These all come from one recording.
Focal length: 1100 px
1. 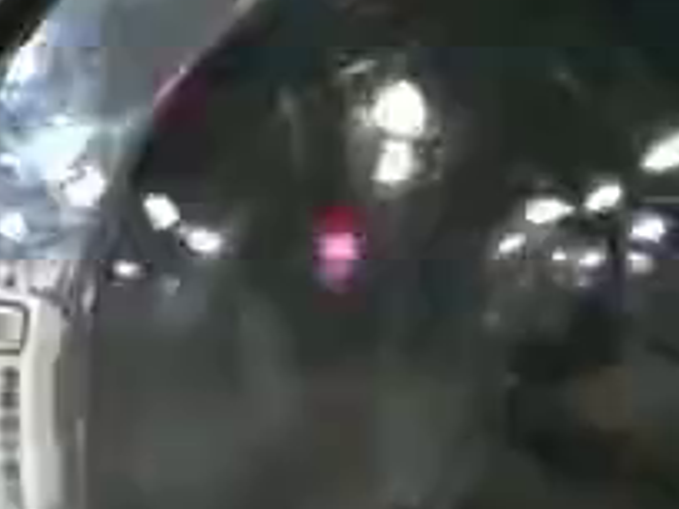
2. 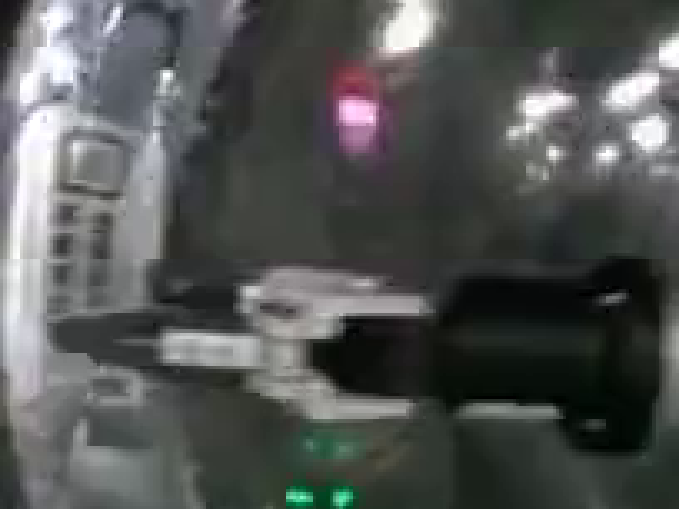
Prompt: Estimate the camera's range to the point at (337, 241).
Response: Roughly 54.5 cm from the viewpoint.

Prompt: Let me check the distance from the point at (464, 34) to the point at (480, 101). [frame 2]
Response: The distance is about 3.3 cm.

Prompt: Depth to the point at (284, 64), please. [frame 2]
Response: The camera is 51.7 cm from the point at (284, 64).

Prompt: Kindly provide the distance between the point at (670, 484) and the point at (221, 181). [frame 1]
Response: approx 29.1 cm

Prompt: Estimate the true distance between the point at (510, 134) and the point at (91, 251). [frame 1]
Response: Straight line: 22.5 cm.

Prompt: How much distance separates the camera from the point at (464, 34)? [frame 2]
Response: 55.9 cm, roughly.

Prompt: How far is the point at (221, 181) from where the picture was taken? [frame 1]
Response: Looks like 53.6 cm.

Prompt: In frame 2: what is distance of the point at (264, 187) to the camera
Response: It's about 52.0 cm away.

